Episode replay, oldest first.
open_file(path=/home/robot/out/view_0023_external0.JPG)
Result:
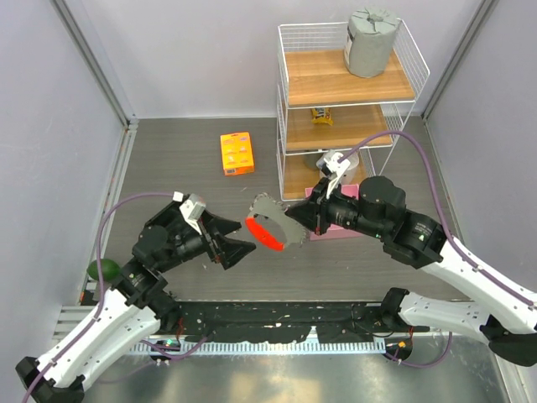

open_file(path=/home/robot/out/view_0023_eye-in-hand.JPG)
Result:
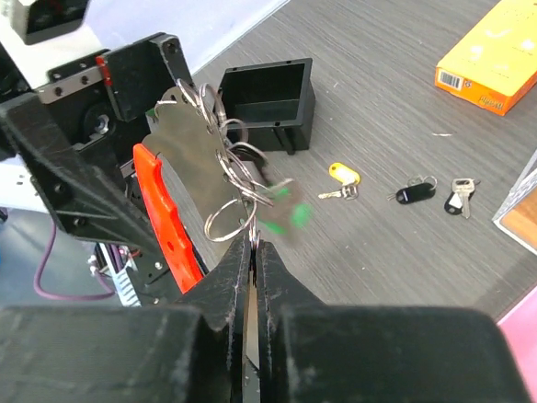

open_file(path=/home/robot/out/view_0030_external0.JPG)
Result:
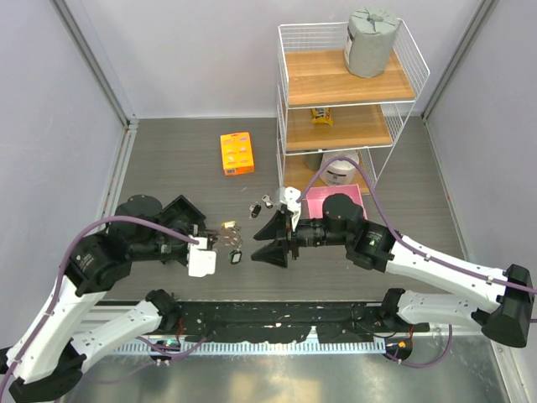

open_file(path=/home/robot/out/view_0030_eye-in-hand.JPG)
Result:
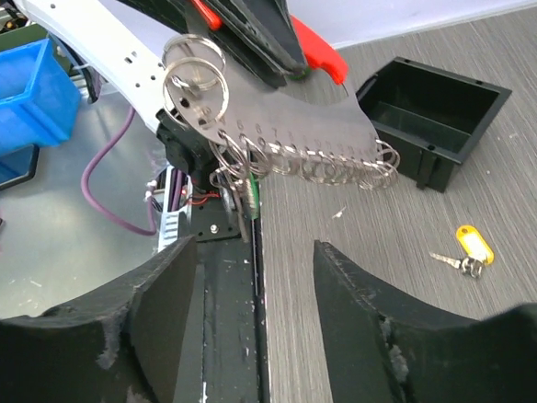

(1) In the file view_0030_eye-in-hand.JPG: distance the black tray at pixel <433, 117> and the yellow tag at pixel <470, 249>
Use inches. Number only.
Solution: 7.6
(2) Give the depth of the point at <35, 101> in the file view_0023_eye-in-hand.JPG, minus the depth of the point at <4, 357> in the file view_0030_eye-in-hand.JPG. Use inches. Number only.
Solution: 6.2
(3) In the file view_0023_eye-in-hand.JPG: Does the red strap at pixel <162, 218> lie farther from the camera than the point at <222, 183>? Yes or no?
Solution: Yes
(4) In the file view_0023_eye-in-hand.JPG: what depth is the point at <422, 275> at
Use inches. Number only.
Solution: 16.8
